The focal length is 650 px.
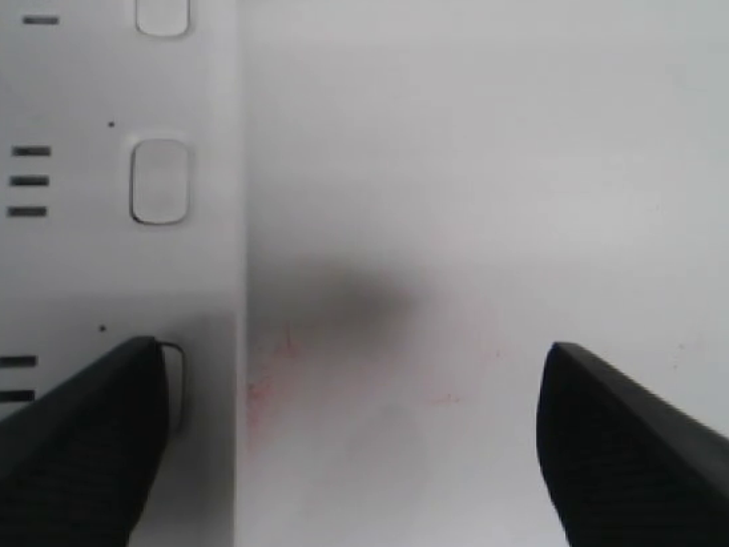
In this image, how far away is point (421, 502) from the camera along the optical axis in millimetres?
155

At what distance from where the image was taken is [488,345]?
0.161 m

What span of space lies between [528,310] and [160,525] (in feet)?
0.314

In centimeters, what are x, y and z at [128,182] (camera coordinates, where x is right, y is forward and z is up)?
(-4.6, 12.7, 1.8)

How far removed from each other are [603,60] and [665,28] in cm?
2.1

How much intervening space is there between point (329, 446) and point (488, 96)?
9.6 centimetres

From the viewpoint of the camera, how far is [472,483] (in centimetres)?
15.7

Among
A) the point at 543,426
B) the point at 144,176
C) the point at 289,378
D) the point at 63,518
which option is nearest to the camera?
the point at 63,518

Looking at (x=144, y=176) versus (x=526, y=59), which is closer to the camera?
(x=144, y=176)

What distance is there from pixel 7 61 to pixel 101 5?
22 millimetres

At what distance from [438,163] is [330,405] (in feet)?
0.215

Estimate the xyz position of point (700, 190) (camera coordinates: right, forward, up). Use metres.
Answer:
(0.087, 0.173, 0.022)

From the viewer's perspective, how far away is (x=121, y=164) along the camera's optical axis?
12.7 cm

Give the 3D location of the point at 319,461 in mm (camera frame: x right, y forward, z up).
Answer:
(-10, 152, -43)

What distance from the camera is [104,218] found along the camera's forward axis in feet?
0.412

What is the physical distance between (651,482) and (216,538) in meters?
0.078

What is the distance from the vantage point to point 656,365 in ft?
0.544

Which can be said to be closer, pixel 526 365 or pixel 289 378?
pixel 526 365

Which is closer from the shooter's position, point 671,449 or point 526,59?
point 671,449

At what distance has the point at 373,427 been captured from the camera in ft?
0.509

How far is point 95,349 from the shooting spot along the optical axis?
0.402ft

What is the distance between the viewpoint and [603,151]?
172 millimetres

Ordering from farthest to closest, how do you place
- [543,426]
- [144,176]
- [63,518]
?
[144,176], [543,426], [63,518]
